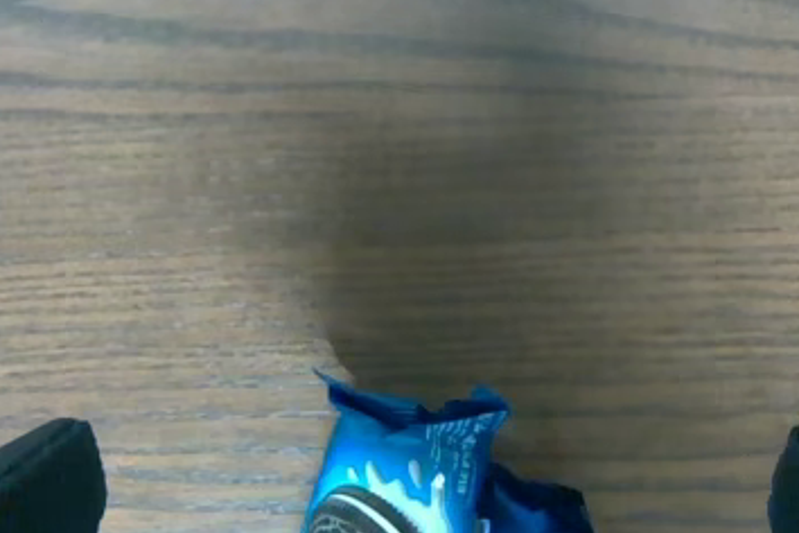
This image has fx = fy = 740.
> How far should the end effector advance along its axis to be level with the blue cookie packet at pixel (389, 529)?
That'd be 54 mm.
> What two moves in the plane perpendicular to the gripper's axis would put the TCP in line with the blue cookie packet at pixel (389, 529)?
It's 10 mm to the left and 77 mm down.
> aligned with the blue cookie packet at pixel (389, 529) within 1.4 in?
No
